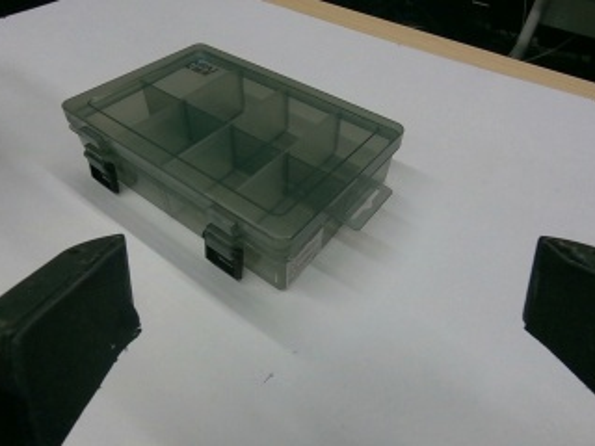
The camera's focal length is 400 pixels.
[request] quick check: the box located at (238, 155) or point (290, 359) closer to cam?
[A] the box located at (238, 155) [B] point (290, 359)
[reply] B
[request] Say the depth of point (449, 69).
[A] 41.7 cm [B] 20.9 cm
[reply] A
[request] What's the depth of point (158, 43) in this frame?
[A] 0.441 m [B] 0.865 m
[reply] A
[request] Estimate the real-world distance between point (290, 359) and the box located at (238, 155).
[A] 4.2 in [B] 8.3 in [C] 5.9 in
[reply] C
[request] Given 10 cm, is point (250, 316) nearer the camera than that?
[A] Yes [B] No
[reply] B
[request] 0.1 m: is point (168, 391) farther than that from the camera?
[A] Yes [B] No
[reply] A
